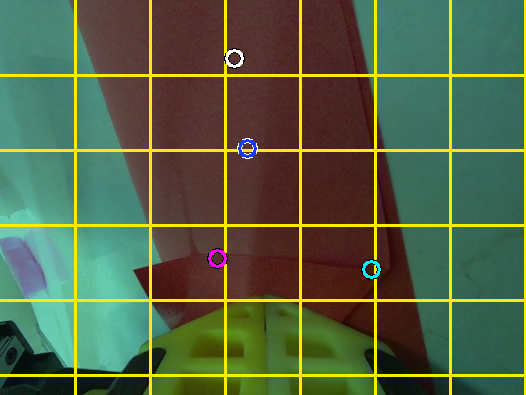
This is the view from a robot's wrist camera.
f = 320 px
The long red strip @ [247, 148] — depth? 8.2 cm
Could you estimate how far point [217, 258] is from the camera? 10.4 cm
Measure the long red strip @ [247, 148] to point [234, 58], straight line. 2.2 cm
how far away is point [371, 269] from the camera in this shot 6.7 cm
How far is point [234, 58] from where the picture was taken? 7.7 cm
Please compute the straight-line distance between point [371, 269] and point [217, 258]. 5.2 cm
